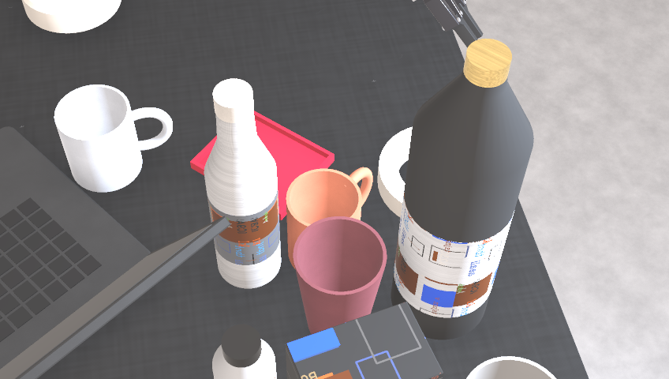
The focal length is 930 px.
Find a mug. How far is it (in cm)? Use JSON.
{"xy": [111, 150], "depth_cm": 88.4}
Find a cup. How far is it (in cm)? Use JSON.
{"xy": [338, 268], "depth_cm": 82.5}
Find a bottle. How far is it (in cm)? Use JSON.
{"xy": [242, 191], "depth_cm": 75.0}
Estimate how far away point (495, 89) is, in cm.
62.0
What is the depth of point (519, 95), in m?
2.30
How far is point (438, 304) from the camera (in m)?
0.79
